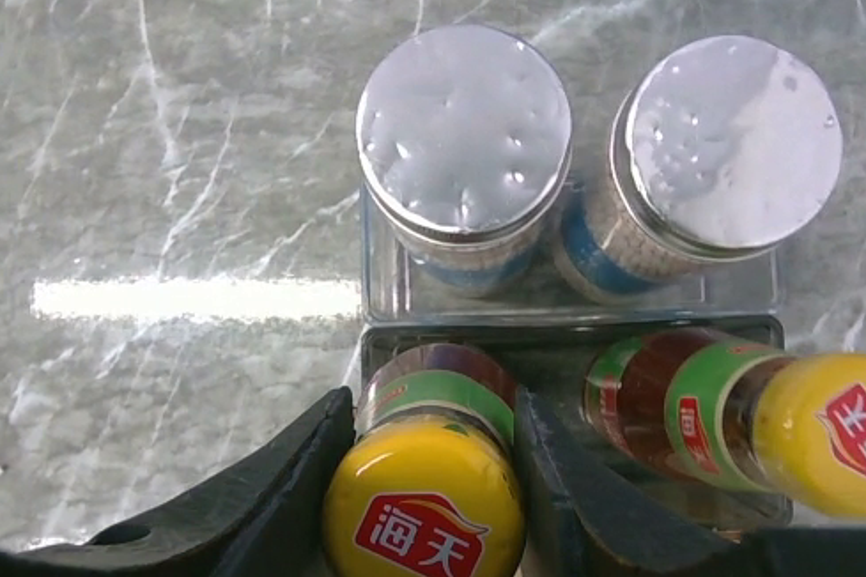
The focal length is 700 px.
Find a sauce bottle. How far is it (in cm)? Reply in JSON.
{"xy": [835, 432], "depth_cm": 13.4}
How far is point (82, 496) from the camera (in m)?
0.335
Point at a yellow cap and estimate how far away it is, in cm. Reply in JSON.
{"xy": [425, 521], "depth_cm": 11.0}
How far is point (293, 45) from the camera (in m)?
0.341
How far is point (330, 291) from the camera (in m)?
0.334
